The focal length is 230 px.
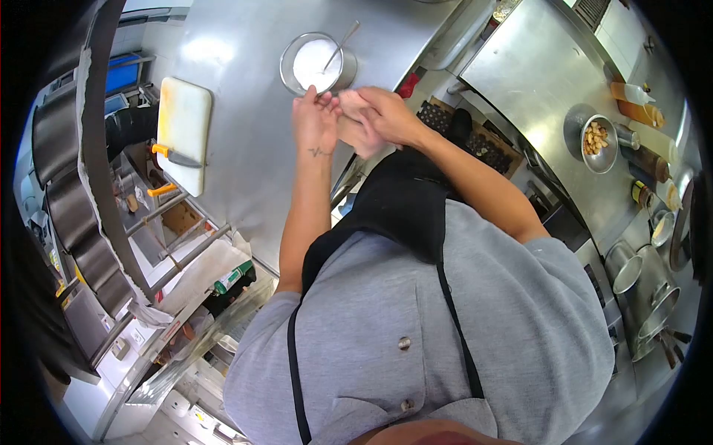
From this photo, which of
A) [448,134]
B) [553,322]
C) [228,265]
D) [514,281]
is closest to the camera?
[553,322]

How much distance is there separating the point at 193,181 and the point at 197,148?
12.7cm

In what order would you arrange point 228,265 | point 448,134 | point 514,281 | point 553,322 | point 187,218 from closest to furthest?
point 553,322 → point 514,281 → point 228,265 → point 448,134 → point 187,218

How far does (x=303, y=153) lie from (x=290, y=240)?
0.14 metres

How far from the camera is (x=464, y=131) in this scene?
105.5cm

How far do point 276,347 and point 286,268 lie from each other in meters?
0.17

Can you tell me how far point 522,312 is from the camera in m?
0.14

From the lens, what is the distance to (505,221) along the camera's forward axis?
0.937 feet

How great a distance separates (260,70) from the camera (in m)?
0.40

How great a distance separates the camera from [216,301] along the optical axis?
1796 millimetres

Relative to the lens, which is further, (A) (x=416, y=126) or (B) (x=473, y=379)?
(A) (x=416, y=126)

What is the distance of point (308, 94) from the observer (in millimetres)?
311

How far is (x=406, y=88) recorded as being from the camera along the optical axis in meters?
0.55

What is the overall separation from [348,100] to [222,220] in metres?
0.64

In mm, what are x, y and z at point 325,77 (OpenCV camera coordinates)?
(-64, -273, 342)

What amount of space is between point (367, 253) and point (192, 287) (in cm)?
52.5

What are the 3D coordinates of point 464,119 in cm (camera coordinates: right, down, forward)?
(55.3, -58.3, 102.7)

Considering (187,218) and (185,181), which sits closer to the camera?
(185,181)

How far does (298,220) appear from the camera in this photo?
0.34m

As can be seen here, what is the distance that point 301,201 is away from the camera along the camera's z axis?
33.7 centimetres

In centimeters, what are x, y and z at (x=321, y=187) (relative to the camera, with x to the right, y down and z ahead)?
(-6.1, -6.2, 34.1)

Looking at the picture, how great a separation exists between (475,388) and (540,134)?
562mm

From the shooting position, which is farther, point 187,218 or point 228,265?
point 187,218
